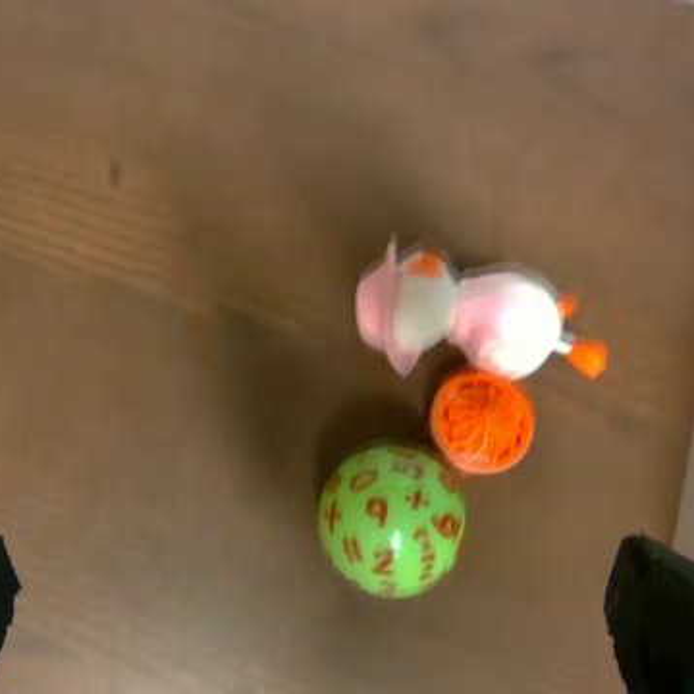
- Would cropping away the right half of the photo leave the pink-white duck toy in it?
= no
- Turn the image a quarter turn anticlockwise: which of the green number ball or the pink-white duck toy is then nearer the right-hand edge?
= the green number ball
